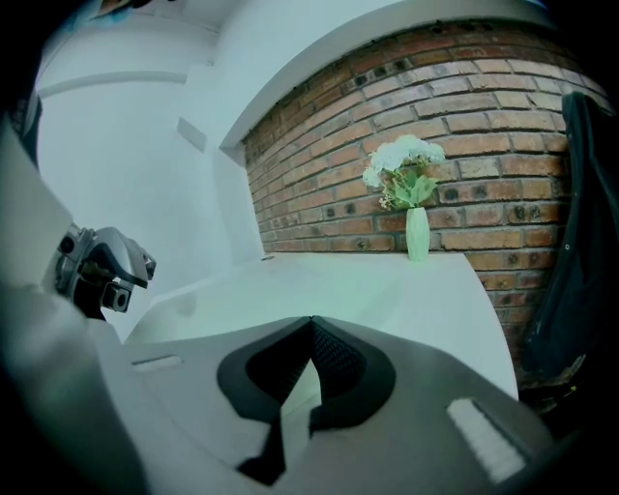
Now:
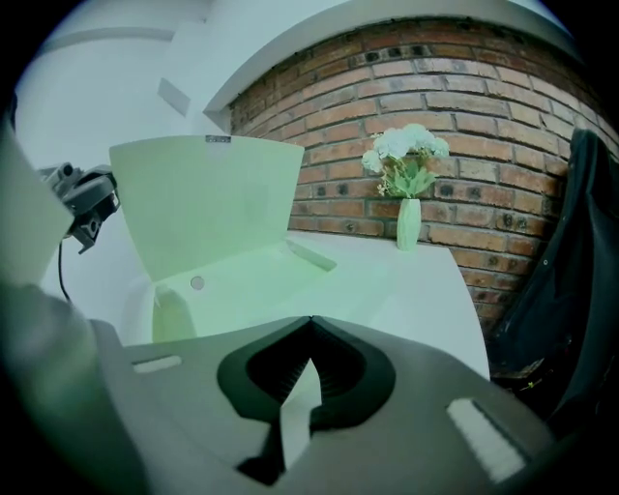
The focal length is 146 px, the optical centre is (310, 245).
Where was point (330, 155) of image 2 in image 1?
[335, 178]
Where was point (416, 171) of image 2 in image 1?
[415, 180]
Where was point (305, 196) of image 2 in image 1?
[315, 219]
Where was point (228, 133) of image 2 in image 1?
[243, 167]
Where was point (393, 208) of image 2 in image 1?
[401, 220]
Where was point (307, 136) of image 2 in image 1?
[313, 163]
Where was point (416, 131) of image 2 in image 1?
[408, 142]
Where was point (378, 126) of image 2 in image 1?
[375, 144]
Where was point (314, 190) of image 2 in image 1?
[324, 213]
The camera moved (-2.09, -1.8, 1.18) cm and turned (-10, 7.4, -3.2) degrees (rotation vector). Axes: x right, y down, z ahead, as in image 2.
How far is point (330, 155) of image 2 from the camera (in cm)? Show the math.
Same point in image 1: (335, 178)
Lens distortion: too large to triangulate
Depth ≈ 41.3 cm
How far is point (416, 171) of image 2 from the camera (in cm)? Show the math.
Same point in image 1: (415, 180)
Lens distortion: too large to triangulate
Depth ≈ 24.7 cm
